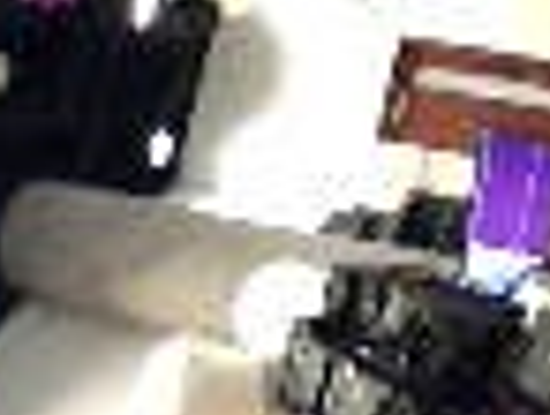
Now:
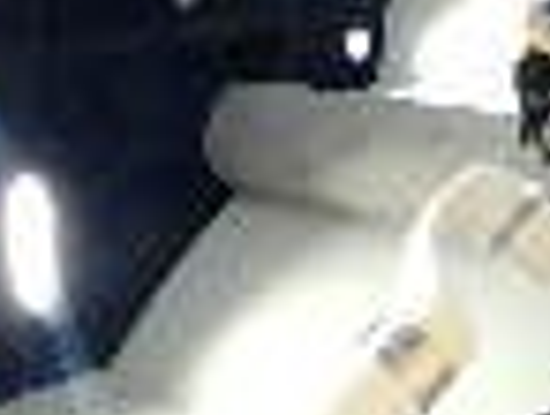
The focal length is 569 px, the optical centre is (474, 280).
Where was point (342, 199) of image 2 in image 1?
[139, 311]
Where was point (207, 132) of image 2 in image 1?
[2, 232]
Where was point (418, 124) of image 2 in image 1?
[215, 235]
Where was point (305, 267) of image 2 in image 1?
[100, 384]
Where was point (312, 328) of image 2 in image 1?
out of view
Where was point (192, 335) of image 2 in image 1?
out of view
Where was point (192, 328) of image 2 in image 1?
out of view
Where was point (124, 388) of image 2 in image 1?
out of view
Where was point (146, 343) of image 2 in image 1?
out of view
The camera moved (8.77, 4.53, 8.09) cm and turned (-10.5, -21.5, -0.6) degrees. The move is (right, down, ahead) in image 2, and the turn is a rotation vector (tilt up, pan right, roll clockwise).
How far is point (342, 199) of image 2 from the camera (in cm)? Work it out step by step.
Match in image 1: (139, 311)
Lens distortion: too large to triangulate
Estimated depth ≈ 257.0 cm
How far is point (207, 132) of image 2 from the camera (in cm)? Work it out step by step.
Match in image 1: (2, 232)
Lens distortion: too large to triangulate
Estimated depth ≈ 284.7 cm
